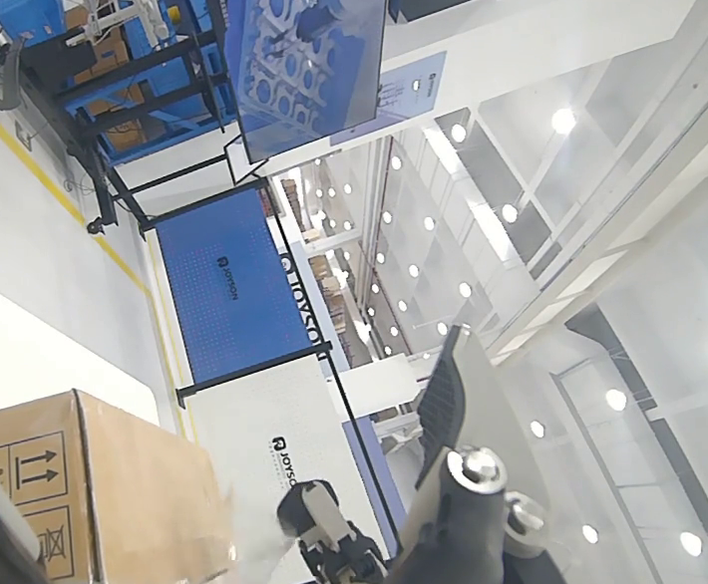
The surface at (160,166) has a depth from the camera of 3.29 m.
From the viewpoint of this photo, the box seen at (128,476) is 0.25 m away.
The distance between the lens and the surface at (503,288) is 6.07 m.
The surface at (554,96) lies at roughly 5.10 m from the camera.
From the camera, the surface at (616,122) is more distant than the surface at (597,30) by 0.88 m.
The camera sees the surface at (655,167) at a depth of 4.81 m.
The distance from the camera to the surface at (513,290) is 5.99 m.
